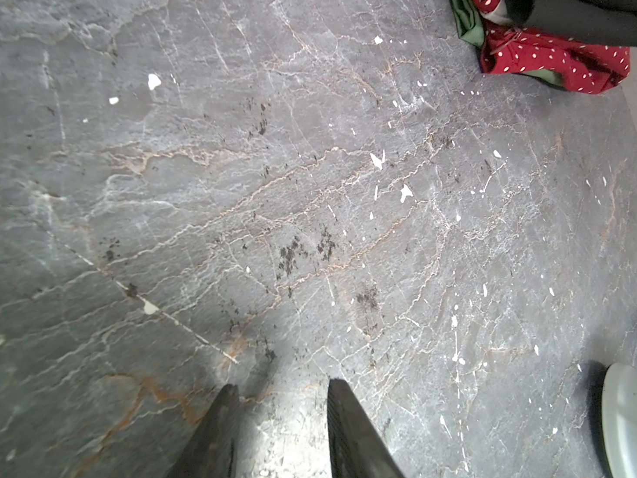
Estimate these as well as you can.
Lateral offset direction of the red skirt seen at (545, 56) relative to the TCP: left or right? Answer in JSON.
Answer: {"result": "right"}
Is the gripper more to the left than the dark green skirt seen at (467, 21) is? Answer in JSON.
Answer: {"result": true}
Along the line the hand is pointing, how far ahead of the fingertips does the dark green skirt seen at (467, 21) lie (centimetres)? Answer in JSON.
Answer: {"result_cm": 20.4}
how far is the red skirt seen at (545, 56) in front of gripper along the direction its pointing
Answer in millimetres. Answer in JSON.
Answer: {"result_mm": 205}
